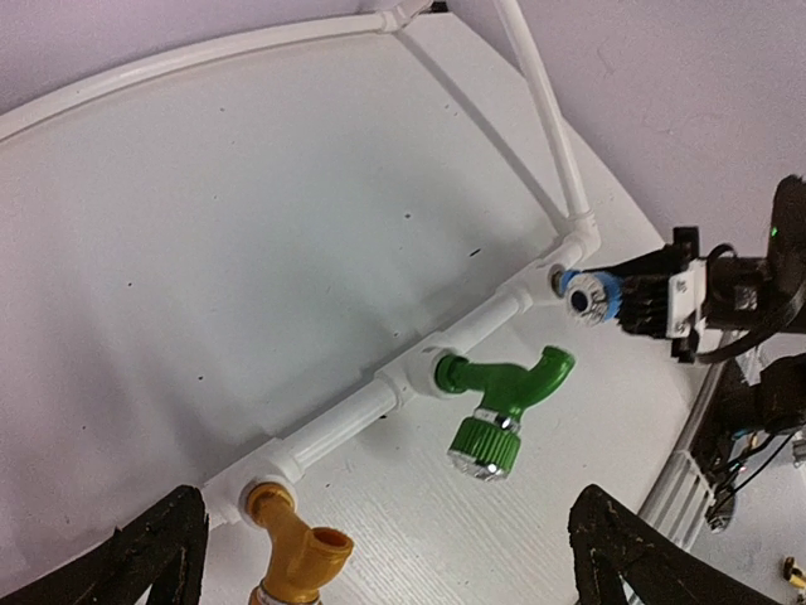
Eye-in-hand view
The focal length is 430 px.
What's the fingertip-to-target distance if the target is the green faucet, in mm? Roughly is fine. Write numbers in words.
One hundred fifty-five millimetres

